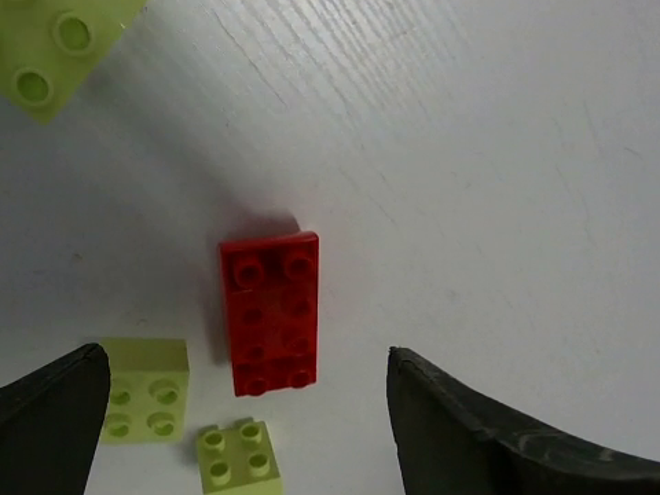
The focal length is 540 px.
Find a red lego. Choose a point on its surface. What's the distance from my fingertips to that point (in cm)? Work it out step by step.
Where the fingertips would meet: at (245, 358), depth ≈ 14.9 cm
Red lego: at (270, 275), depth ≈ 17.6 cm
Ahead = object depth - fingertip depth = 17.6 - 14.9 = 2.7 cm
Right of the fingertips ≈ 0.7 cm
Down from the fingertips ≈ -2.4 cm
Straight-line distance = √(ahead² + right² + down²) = √(2.7² + 0.7² + (-2.4)²) = 3.7 cm
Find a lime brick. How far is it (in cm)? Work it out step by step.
Position in the image: (239, 472)
Opposite edges: (201, 476), (275, 461)
Size in pixels = √((275 - 201)² + (476 - 461)²) = 76 px
Physical size ≈ 3.1 cm
Depth = focal length · physical size / size in pixels = 540 · 3.1 / 76 = 22.0 cm
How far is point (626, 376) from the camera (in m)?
0.28
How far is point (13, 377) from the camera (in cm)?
19.9
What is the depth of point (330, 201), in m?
0.19
